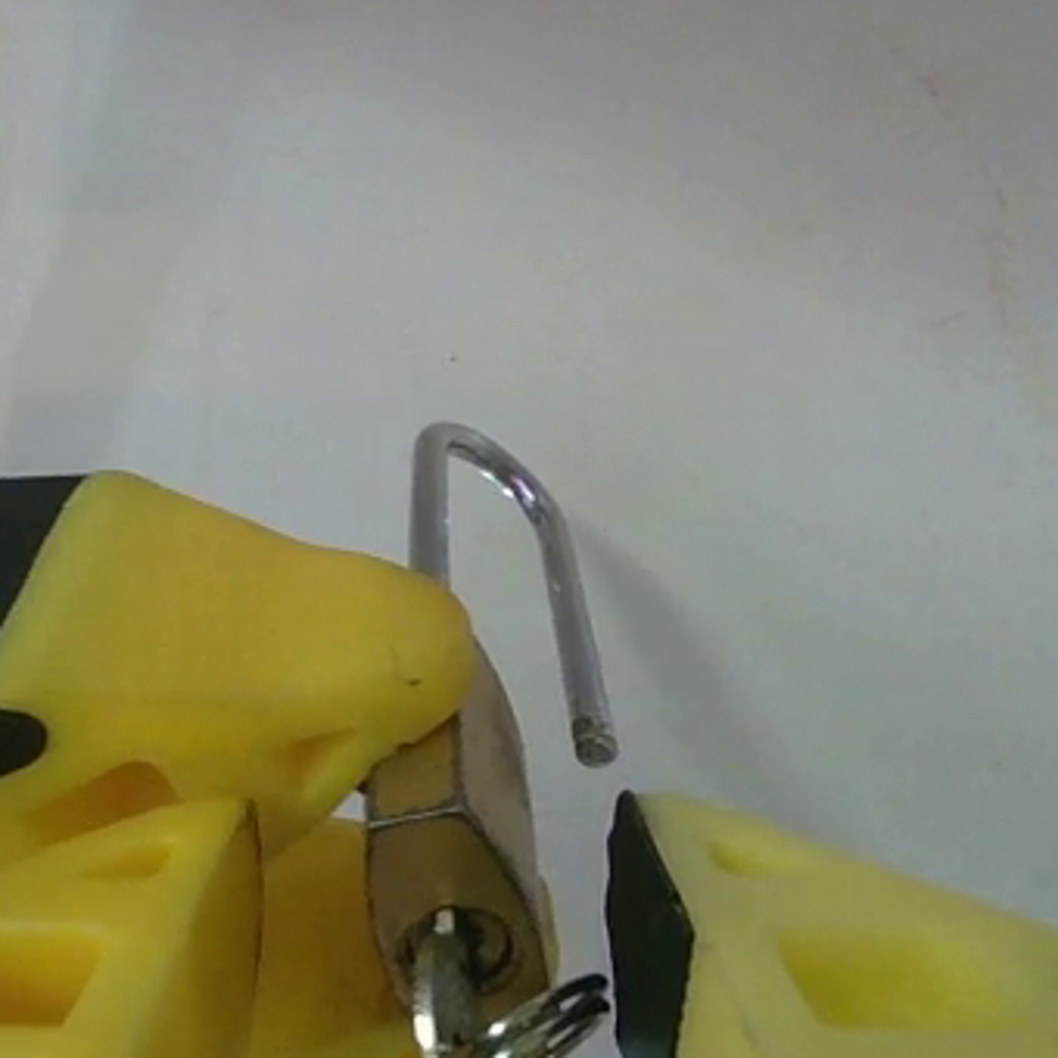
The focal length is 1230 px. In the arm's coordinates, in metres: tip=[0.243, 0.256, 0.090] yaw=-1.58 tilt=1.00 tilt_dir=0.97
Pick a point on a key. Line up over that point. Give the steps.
Key: at (455, 1053)
Spot straight below the gripper: (440, 857)
Offset right in the picture: about 0.005 m
Offset up in the picture: about -0.012 m
Picture right, in the arm's axes = (cos(yaw), sin(yaw)) = (cos(-1.58), sin(-1.58)) = (-0.009, -1.000)
Picture up, in the arm's axes = (-sin(yaw), cos(yaw)) = (1.000, -0.009)
Move = offset right * picture right + offset up * picture up = 0.005 * (-0.009, -1.000) + (-0.012) * (1.000, -0.009) = (-0.012, -0.005) m
Goal = tip + move = (0.243, 0.256) + (-0.012, -0.005) = (0.231, 0.251) m
Length of the move = sqrt((-0.012)^2 + (-0.005)^2) = 0.013 m
Lined up already (within 0.02 m)? 0.013 < 0.02, so yes
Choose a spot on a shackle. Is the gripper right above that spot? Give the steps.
Shackle: at (508, 561)
Spot straight below the gripper: (440, 857)
Offset right in the picture: about -0.084 m, after correcting for the viewing angle (in raw pixels, the point is right of the landing spot)
Offset up in the picture: about 0.012 m
Picture right, in the arm's axes = (cos(yaw), sin(yaw)) = (cos(-1.58), sin(-1.58)) = (-0.009, -1.000)
Picture up, in the arm's axes = (-sin(yaw), cos(yaw)) = (1.000, -0.009)
Move = offset right * picture right + offset up * picture up = -0.084 * (-0.009, -1.000) + 0.012 * (1.000, -0.009) = (0.013, 0.084) m
Goal = tip + move = (0.243, 0.256) + (0.013, 0.084) = (0.256, 0.340) m
Length of the move = sqrt(0.013^2 + 0.084^2) = 0.085 m
Lined up (within 0.02 m)? 0.085 >= 0.02, so no
